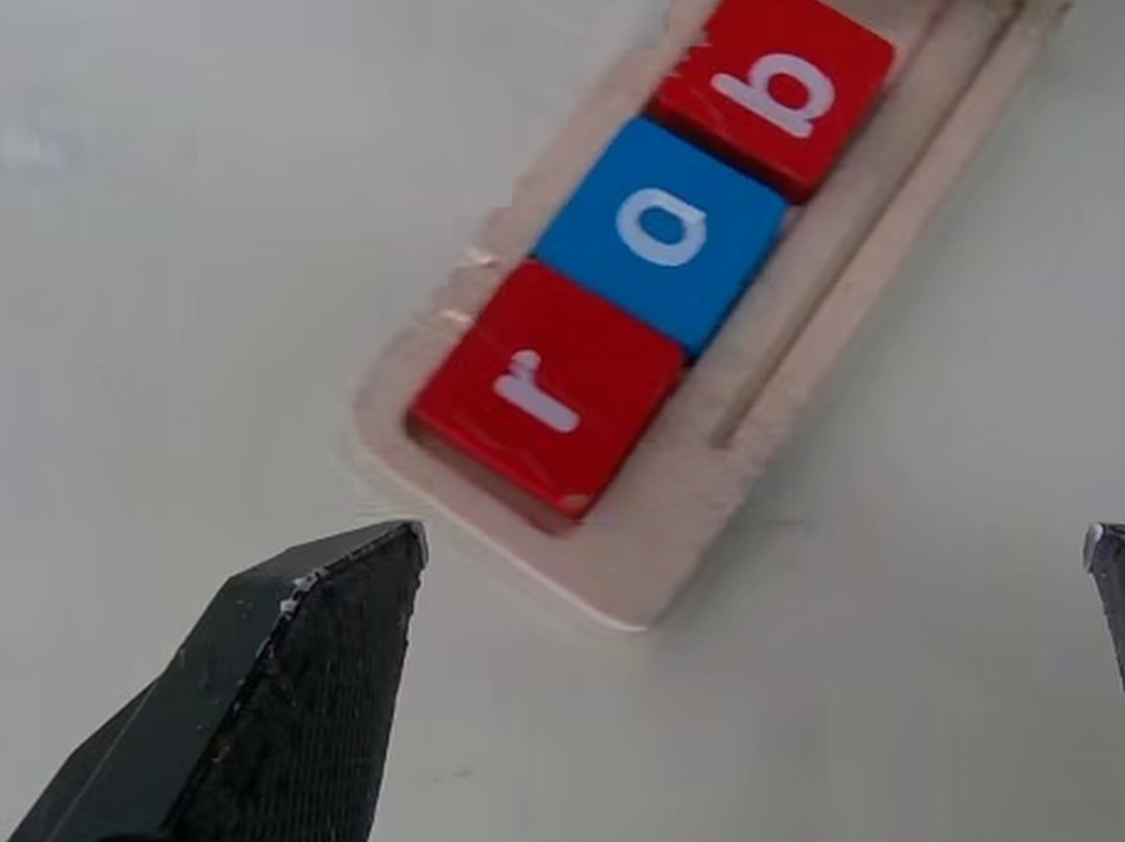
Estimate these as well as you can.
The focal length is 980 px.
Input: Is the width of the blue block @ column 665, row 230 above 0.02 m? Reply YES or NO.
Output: YES
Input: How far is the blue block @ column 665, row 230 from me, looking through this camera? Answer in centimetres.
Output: 15.4 cm
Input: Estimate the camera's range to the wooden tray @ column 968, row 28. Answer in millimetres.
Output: 172 mm
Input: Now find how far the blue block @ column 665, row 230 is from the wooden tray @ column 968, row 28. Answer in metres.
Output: 0.071 m
